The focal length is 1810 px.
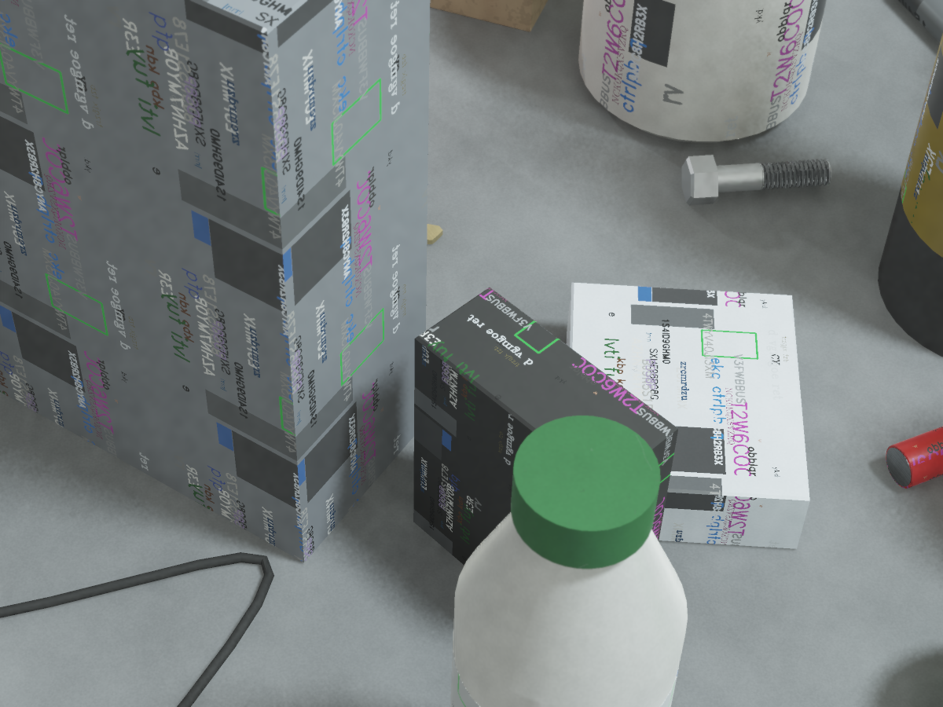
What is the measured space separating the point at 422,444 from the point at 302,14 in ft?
0.516

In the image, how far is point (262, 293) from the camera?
0.463 metres

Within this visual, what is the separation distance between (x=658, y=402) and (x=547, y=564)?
0.621 ft

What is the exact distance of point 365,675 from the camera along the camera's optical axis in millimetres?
519

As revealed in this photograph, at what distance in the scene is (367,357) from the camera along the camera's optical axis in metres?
0.519

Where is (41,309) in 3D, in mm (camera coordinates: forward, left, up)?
(535, 127, 13)

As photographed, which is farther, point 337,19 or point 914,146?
point 914,146

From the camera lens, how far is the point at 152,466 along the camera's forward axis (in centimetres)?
55.9

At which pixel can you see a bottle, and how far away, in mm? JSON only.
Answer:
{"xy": [572, 581], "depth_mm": 375}

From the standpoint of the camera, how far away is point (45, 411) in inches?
22.69

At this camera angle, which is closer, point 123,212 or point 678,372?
point 123,212

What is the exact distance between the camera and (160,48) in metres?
0.422

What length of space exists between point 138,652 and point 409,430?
11.0 centimetres

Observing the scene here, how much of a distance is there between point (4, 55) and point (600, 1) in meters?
0.260

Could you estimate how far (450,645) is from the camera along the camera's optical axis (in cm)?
52.7

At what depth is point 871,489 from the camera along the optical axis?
1.869 ft

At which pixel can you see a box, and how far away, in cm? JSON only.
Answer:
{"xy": [712, 401], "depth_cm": 55.9}

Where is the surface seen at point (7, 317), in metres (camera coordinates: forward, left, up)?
(0.550, 0.141, 0.011)

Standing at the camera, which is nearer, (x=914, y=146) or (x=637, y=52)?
(x=914, y=146)
